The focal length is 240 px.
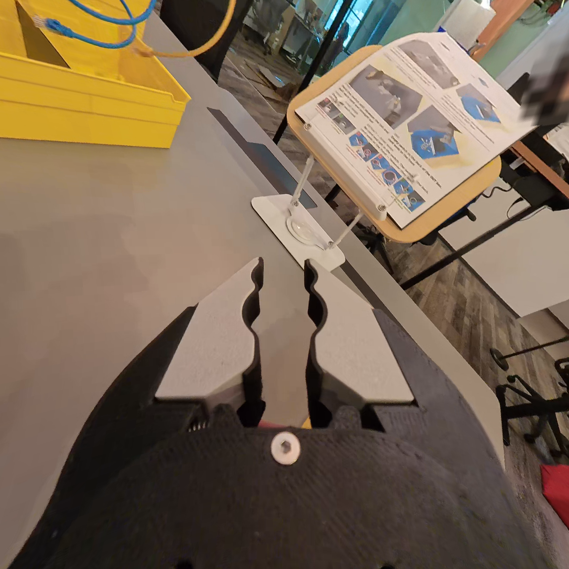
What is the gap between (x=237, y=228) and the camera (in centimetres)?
44.4

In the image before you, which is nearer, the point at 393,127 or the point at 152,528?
the point at 152,528

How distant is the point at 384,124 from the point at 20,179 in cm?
53.2

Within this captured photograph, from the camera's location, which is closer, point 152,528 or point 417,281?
point 152,528

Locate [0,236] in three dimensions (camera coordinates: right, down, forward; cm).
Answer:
(-29.0, -4.9, 24.4)

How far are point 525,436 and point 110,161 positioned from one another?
3.08 metres

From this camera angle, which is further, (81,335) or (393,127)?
(393,127)

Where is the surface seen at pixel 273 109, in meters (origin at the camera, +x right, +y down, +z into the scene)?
(-0.139, -2.319, 3.158)

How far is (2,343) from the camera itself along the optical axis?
20.3cm

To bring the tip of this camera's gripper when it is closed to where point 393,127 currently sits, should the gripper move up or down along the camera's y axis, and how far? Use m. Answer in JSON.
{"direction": "up", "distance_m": 0.259}

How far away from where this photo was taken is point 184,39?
3.592 ft

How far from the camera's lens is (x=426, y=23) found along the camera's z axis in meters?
3.74

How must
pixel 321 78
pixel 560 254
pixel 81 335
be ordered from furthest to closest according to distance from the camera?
pixel 560 254 > pixel 321 78 > pixel 81 335

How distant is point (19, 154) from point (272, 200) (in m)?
0.40

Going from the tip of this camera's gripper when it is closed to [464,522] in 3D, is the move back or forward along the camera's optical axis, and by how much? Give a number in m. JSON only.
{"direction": "back", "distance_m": 0.112}

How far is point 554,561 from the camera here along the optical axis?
4.494 feet

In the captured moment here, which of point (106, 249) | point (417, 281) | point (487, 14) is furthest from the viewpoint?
point (417, 281)

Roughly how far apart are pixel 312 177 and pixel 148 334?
2662 mm

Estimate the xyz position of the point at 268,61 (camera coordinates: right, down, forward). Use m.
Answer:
(-0.295, -3.994, 4.276)

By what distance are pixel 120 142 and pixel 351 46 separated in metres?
6.29

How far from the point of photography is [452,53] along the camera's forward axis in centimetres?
48.3

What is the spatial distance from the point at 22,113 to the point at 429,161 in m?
0.57

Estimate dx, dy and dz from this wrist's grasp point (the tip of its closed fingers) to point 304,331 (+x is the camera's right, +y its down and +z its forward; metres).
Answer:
(0.033, 0.092, 0.240)

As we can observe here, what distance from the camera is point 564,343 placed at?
12.786 feet

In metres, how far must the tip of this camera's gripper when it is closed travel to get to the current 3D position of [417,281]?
2.12

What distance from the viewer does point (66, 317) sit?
9.29 inches

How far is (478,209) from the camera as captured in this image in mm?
3550
